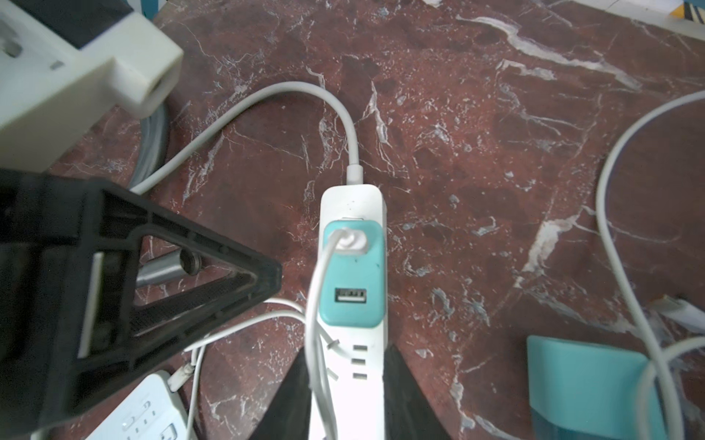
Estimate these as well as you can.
Tell me the distance between the camera and pixel (386, 135). Report lengths in inches. A rough figure will do. Number only.
8
1.6 inches — is pixel (151, 223) closer than that to the camera?
no
depth of pixel (346, 290)
Report lengths in inches. A rough figure will do. Number only.
4
How far into the scene is pixel (472, 90), counting from the camera (inches)? A rough figure will do. Number only.
7
